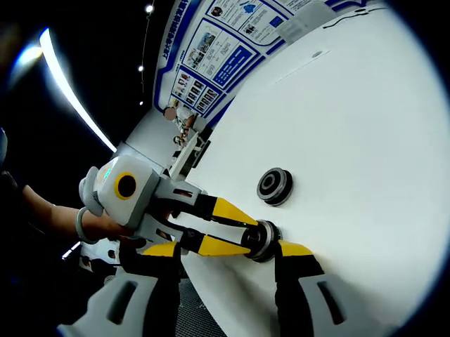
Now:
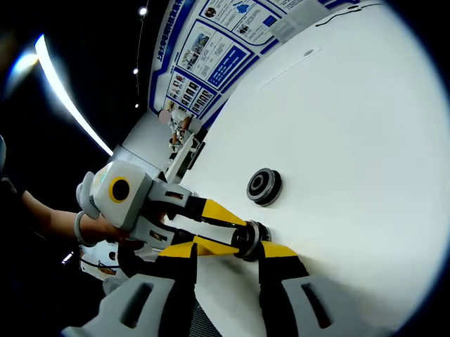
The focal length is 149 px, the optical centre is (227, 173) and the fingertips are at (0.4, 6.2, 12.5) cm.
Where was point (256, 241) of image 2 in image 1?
[268, 241]
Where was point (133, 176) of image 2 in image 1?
[140, 172]
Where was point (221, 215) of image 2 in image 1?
[233, 214]
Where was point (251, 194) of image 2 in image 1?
[261, 194]
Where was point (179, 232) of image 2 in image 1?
[188, 232]
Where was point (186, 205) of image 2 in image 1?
[196, 203]
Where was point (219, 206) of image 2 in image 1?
[230, 205]
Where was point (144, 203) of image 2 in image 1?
[150, 201]
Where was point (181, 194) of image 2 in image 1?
[190, 192]
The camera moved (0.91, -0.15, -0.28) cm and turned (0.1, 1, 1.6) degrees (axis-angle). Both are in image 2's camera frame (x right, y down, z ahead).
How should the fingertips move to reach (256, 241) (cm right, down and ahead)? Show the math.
Same point in image 1: (268, 241)
Lens distortion: too large to triangulate
Depth by eye ≈ 12.4 cm
Right of the camera ≈ 2.6 cm
Down from the camera ≈ 6.1 cm
Offset = (right, down, depth) - fingertips = (2.6, 6.1, 12.4) - (0.4, 6.2, 12.5) = (2.2, -0.1, -0.1) cm
Would the fingertips close on that exact spot? maybe
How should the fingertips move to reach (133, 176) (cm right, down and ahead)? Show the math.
Same point in image 1: (140, 172)
Lens distortion: too large to triangulate
Depth by eye ≈ 14.0 cm
Right of the camera ≈ -10.3 cm
Down from the camera ≈ 0.3 cm
Offset = (right, down, depth) - fingertips = (-10.3, 0.3, 14.0) - (0.4, 6.2, 12.5) = (-10.7, -5.9, 1.5) cm
Would the fingertips close on that exact spot? no
